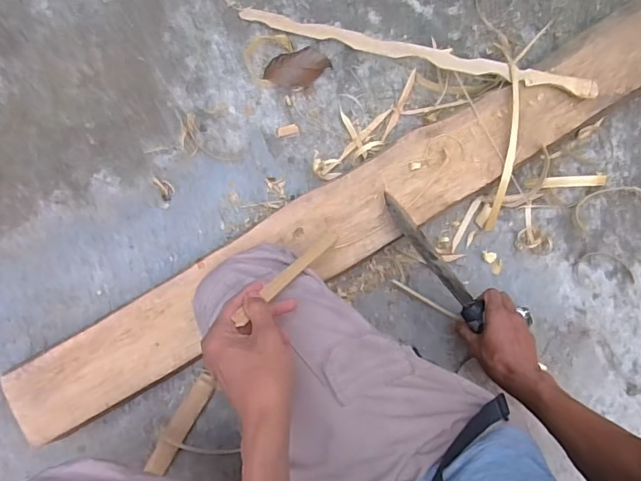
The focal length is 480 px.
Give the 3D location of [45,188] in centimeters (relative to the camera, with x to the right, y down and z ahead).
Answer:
(-42.3, -7.9, 76.2)

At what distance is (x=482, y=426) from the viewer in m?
0.43

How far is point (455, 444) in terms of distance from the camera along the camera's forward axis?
40.5cm

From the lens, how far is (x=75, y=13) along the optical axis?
79.3cm

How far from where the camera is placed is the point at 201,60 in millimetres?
768

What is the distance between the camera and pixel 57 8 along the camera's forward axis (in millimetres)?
796

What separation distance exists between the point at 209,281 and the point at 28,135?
43.8cm

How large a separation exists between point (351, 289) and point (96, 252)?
393 millimetres

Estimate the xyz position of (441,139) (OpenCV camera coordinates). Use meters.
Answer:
(0.168, -0.139, 0.659)

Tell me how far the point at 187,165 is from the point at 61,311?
0.980ft

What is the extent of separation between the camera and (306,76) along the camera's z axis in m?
0.72

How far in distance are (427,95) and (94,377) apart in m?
0.63

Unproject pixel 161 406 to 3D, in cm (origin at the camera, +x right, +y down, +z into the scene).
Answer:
(-23.7, 25.0, 71.0)

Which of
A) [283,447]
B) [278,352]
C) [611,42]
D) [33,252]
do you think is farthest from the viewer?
[33,252]

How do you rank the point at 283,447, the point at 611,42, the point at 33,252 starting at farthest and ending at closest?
the point at 33,252, the point at 611,42, the point at 283,447

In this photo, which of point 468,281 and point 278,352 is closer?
point 278,352

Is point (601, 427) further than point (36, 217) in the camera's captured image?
No

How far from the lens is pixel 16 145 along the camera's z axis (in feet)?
2.55

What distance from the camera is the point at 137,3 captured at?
30.88 inches

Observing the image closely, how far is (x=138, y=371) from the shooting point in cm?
66.8

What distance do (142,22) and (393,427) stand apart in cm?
71.2

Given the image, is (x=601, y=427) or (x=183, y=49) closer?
(x=601, y=427)

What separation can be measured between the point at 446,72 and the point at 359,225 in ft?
0.89
